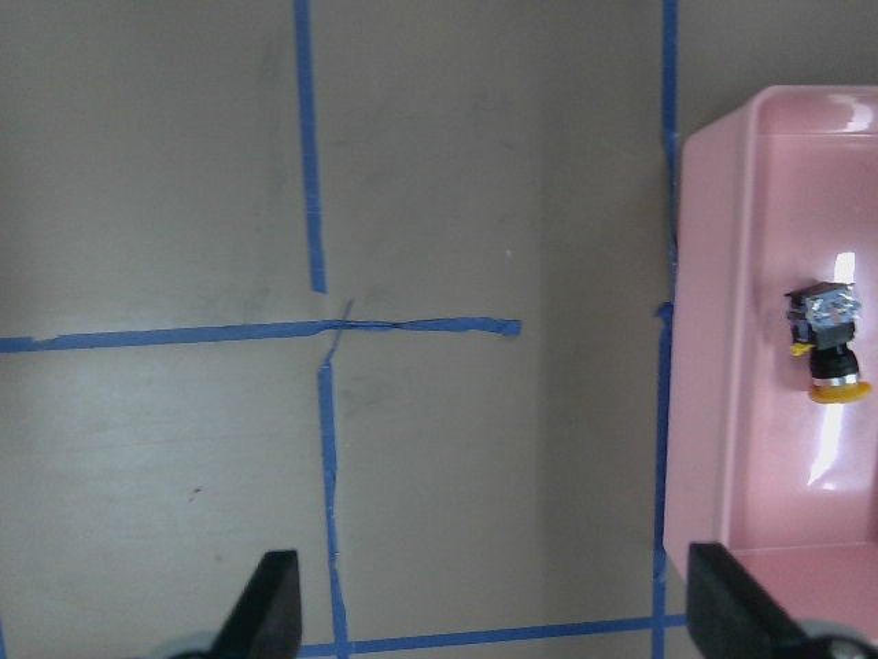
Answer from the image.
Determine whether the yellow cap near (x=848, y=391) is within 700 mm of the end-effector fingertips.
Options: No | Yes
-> Yes
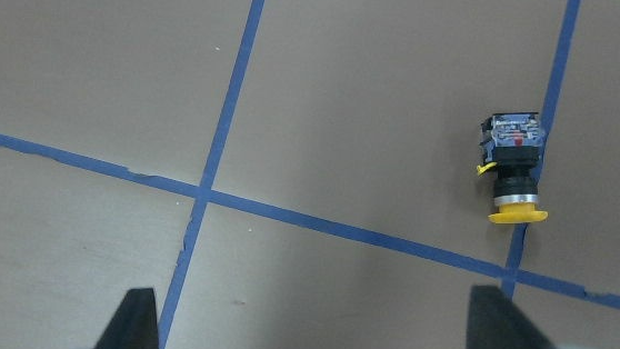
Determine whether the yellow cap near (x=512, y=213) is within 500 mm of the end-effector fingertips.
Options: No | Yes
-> Yes
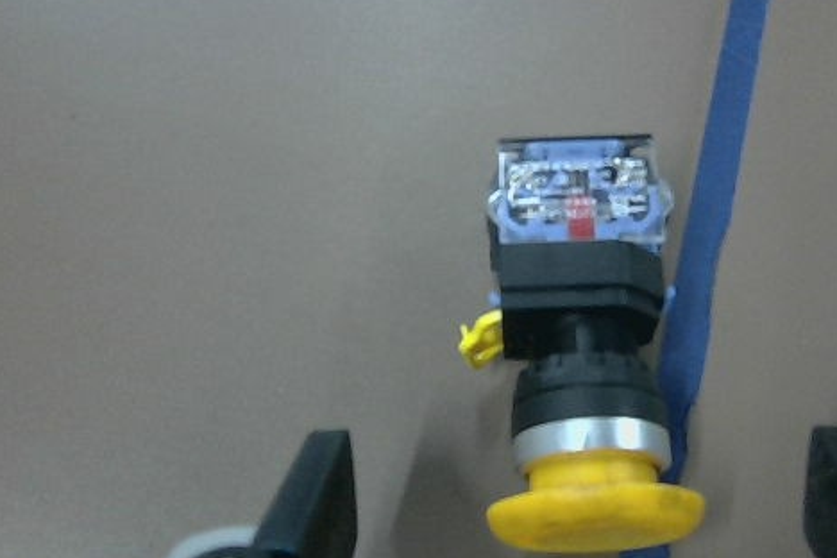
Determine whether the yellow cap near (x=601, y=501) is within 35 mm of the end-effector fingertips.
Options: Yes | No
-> Yes
